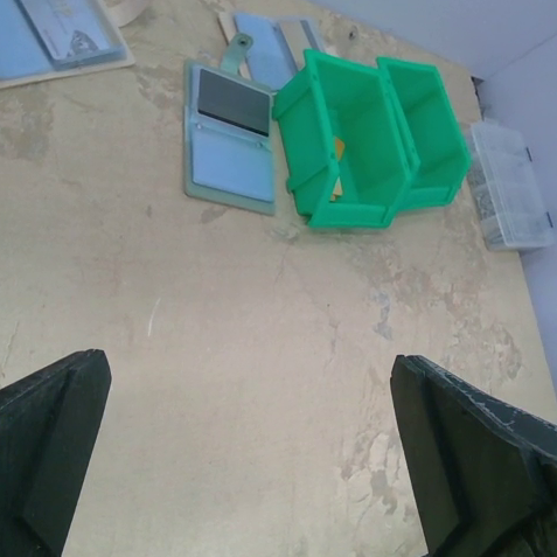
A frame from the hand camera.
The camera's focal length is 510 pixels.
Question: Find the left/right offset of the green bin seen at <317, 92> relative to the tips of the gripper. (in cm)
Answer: Roughly 5 cm right for the green bin seen at <317, 92>.

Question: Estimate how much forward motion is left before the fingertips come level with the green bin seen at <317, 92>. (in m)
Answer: 0.41 m.

